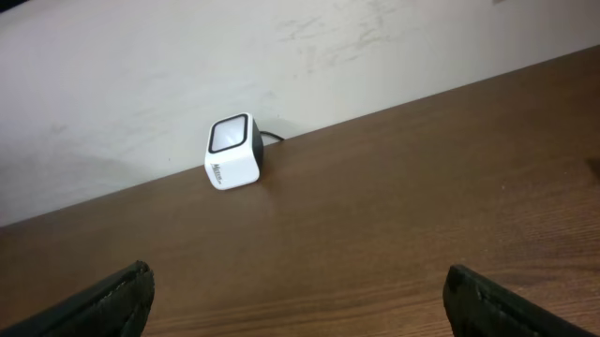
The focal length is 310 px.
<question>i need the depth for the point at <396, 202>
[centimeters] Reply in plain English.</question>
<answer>The distance between the lens and the point at <396, 202> is 36.5 cm.</answer>
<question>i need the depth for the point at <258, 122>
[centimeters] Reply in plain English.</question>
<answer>The distance between the lens and the point at <258, 122> is 62.4 cm.</answer>
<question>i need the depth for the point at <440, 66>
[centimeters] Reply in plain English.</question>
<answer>The distance between the lens and the point at <440, 66> is 56.3 cm.</answer>
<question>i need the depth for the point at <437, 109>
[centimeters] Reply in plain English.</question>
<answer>The distance between the lens and the point at <437, 109> is 53.2 cm.</answer>
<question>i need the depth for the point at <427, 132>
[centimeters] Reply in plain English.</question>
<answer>The distance between the lens and the point at <427, 132> is 47.8 cm.</answer>
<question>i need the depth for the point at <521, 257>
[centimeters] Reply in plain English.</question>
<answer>The distance between the lens and the point at <521, 257> is 25.6 cm.</answer>
